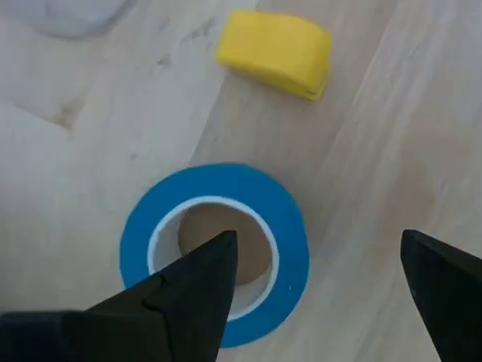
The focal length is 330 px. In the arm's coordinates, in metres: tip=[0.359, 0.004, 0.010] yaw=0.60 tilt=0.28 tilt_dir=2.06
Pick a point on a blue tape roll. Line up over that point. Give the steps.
Blue tape roll: pixel (291, 252)
Spot straight below the gripper: (313, 231)
Offset right in the image ≈ -0.009 m
Offset up in the image ≈ -0.002 m
Image right, in the arm's axes = (cos(yaw), sin(yaw)) = (cos(0.60), sin(0.60)) = (0.825, 0.565)
Image up, in the arm's axes = (-sin(yaw), cos(yaw)) = (-0.565, 0.825)
Move = offset right × image right + offset up × image up = -0.009 × (0.825, 0.565) + (-0.002) × (-0.565, 0.825) = (-0.006, -0.007) m
Goal = tip + move = (0.359, 0.004) + (-0.006, -0.007) = (0.353, -0.003) m
Distance to move = √((-0.006)² + (-0.007)²) = 0.009 m
Lined up before moving (within 0.02 m)? 0.009 < 0.02, so yes
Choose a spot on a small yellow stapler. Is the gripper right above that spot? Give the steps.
Small yellow stapler: pixel (272, 53)
Spot straight below the gripper: (313, 231)
Offset right in the image ≈ -0.014 m
Offset up in the image ≈ 0.057 m
Image right, in the arm's axes = (cos(yaw), sin(yaw)) = (cos(0.60), sin(0.60)) = (0.825, 0.565)
Image up, in the arm's axes = (-sin(yaw), cos(yaw)) = (-0.565, 0.825)
Move = offset right × image right + offset up × image up = -0.014 × (0.825, 0.565) + 0.057 × (-0.565, 0.825) = (-0.044, 0.039) m
Goal = tip + move = (0.359, 0.004) + (-0.044, 0.039) = (0.315, 0.043) m
Distance to move = √((-0.044)² + 0.039²) = 0.059 m
Lined up (within 0.02 m)? 0.059 ≥ 0.02, so no
